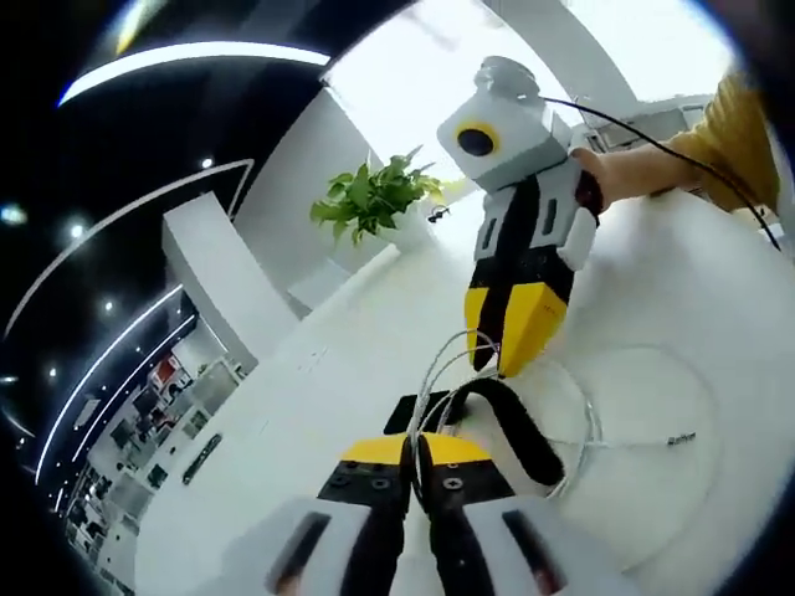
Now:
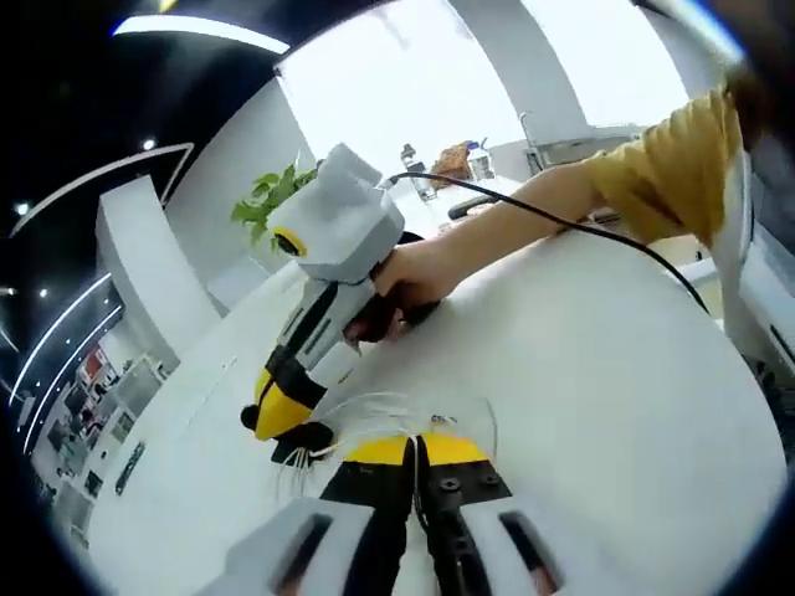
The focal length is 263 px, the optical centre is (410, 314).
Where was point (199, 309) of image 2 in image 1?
[277, 314]
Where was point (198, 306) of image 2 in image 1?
[276, 310]
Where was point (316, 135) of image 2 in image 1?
[378, 139]
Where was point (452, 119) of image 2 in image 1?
hidden
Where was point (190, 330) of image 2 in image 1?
[269, 334]
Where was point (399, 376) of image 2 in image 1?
hidden
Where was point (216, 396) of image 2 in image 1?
[308, 382]
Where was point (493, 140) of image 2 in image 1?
hidden
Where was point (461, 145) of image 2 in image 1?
hidden
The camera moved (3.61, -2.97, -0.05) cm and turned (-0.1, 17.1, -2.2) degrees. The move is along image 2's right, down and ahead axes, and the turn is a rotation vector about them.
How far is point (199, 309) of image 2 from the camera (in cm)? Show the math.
Same point in image 1: (277, 314)
Lens distortion: too large to triangulate
Depth by eye: about 202.1 cm
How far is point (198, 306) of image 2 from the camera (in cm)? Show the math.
Same point in image 1: (276, 310)
Lens distortion: too large to triangulate
Depth by eye: about 201.1 cm
